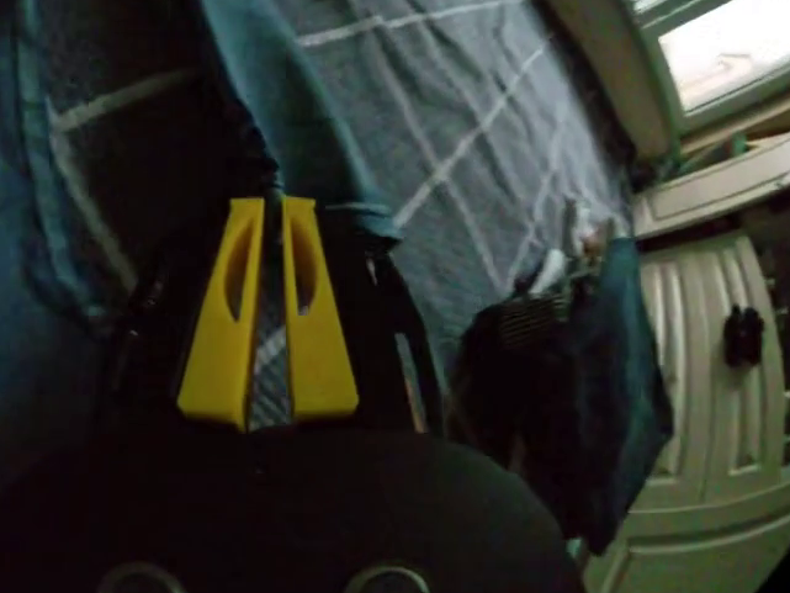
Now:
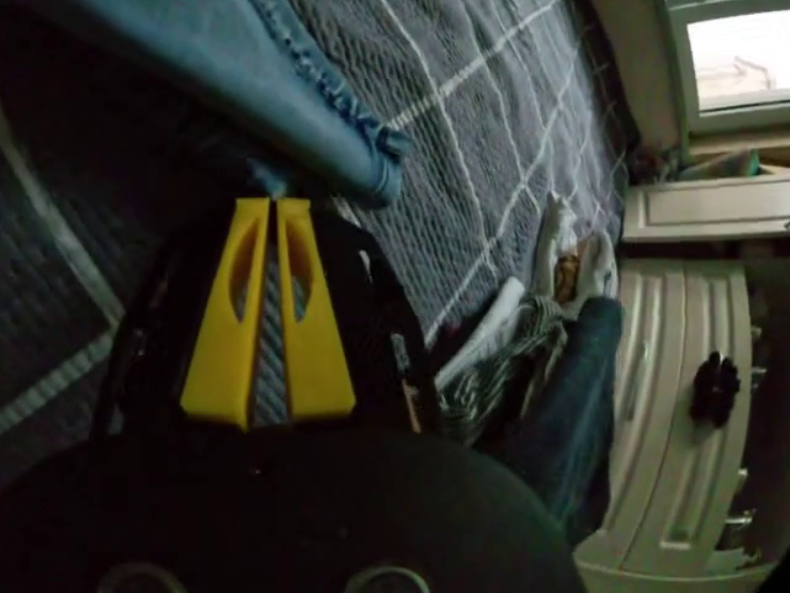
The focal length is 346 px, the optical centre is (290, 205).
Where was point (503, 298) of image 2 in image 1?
[550, 261]
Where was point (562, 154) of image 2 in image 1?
[570, 168]
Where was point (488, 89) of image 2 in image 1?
[509, 121]
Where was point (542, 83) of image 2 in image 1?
[546, 113]
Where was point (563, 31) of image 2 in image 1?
[555, 69]
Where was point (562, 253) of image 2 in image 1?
[584, 239]
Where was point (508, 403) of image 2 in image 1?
[576, 299]
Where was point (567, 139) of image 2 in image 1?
[573, 156]
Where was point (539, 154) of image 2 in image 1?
[552, 166]
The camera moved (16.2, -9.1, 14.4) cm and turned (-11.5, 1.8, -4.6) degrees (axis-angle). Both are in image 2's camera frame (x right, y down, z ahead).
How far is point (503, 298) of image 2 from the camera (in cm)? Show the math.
In image 1: (550, 261)
Lens distortion: too large to triangulate
Depth by eye ≈ 37.8 cm
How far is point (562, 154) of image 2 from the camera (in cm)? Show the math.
In image 1: (570, 168)
Lens distortion: too large to triangulate
Depth by eye ≈ 66.8 cm
